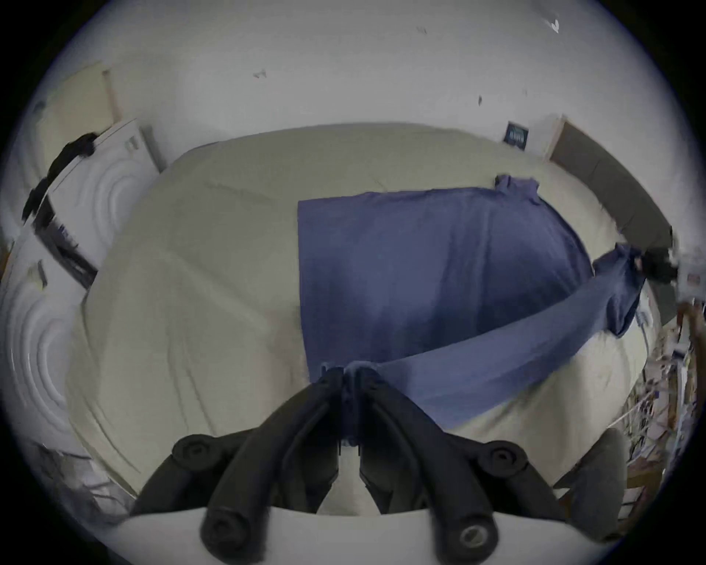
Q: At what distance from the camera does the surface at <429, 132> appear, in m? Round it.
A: Approximately 0.62 m.
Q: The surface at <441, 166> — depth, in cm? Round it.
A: Approximately 45 cm.
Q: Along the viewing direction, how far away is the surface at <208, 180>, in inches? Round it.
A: Approximately 17 in.
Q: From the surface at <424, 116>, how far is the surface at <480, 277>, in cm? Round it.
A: Approximately 87 cm.
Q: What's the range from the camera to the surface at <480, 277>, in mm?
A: Approximately 259 mm.
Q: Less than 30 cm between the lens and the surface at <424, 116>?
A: No.
